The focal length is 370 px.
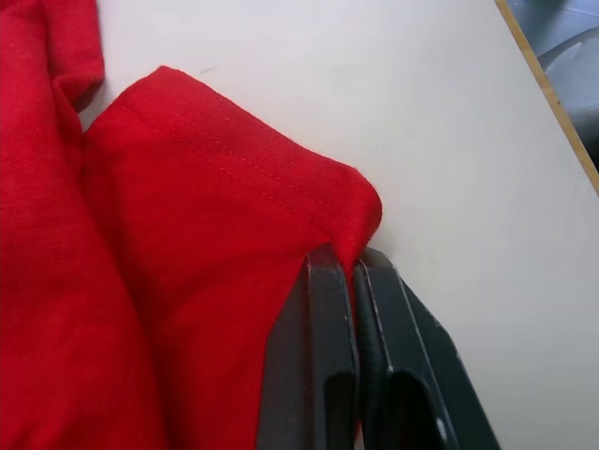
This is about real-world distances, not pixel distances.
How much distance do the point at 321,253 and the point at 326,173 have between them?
0.090ft

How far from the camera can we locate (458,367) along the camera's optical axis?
0.06 metres

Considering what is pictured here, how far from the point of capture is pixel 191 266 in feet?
0.33

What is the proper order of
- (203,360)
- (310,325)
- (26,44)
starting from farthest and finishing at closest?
(26,44), (203,360), (310,325)

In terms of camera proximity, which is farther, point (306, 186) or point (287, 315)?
point (306, 186)

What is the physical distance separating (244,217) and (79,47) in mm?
106

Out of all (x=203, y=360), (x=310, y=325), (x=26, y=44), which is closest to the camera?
(x=310, y=325)

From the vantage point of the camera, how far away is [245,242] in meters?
0.10

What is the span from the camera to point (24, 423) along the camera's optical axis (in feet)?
0.23

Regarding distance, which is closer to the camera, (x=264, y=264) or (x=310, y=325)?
(x=310, y=325)

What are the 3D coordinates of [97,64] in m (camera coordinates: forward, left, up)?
(0.144, 0.080, 0.063)

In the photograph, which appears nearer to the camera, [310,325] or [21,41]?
[310,325]

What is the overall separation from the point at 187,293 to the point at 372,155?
7.1 cm

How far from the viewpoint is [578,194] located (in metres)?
0.11

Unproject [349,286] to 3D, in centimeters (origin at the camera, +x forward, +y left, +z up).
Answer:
(7.4, -1.0, -1.3)

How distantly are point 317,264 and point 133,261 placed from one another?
55 millimetres

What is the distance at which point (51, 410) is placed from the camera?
0.07 metres

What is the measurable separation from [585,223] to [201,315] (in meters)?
0.11

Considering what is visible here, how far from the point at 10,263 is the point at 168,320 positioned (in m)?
0.04

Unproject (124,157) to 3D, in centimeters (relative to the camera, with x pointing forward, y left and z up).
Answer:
(11.4, 5.5, 2.1)

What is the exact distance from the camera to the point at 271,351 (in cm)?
6.3

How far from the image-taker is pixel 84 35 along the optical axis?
149 mm

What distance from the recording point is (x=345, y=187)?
0.314ft
